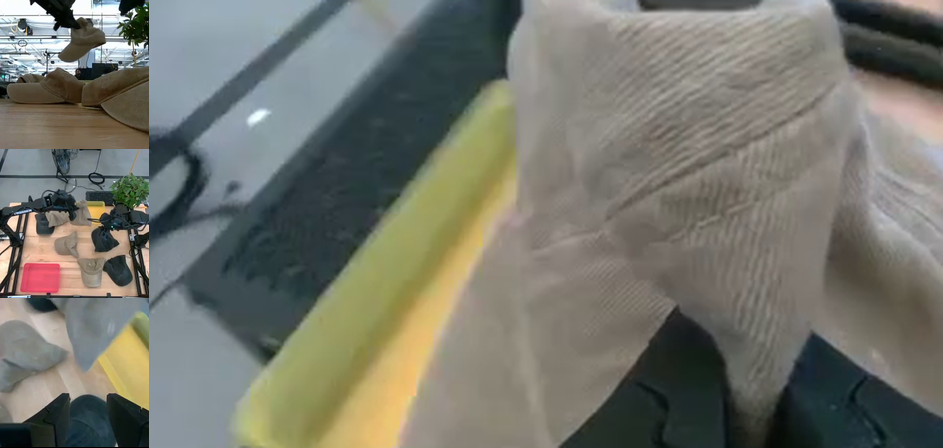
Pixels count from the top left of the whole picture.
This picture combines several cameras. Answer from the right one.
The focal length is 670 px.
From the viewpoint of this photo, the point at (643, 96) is 0.084 m away.
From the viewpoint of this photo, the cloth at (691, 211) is 0.082 m away.
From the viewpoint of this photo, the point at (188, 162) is 1.441 m away.
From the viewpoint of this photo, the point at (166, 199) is 1.536 m away.
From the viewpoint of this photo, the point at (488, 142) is 0.437 m away.
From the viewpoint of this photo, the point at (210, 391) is 1.293 m away.
